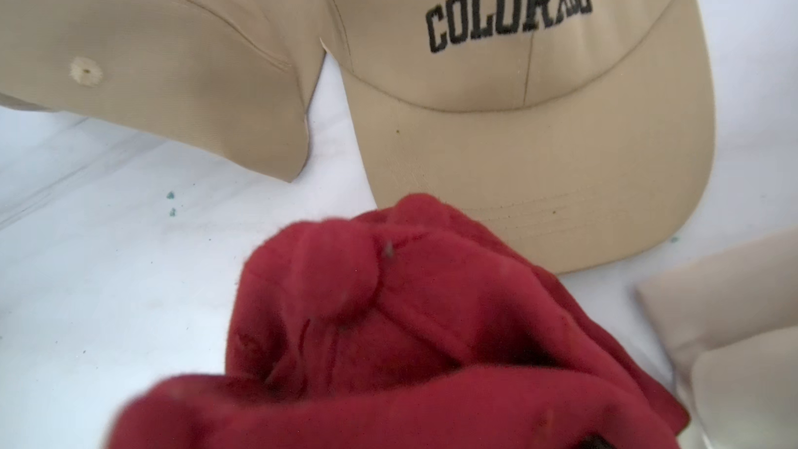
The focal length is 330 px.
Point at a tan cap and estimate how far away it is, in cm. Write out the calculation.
Position in the image: (532, 101)
Edge pixels: (355, 130), (713, 130)
Size in the image = 713 - 355 = 358 px
Real size: about 16.8 cm
Distance = focal length * real size / size in the image = 330 * 16.8 / 358 = 15.5 cm
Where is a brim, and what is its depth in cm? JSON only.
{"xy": [581, 173], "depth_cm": 14.6}
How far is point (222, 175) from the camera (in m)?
0.20
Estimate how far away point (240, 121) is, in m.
0.15
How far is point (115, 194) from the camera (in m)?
0.21
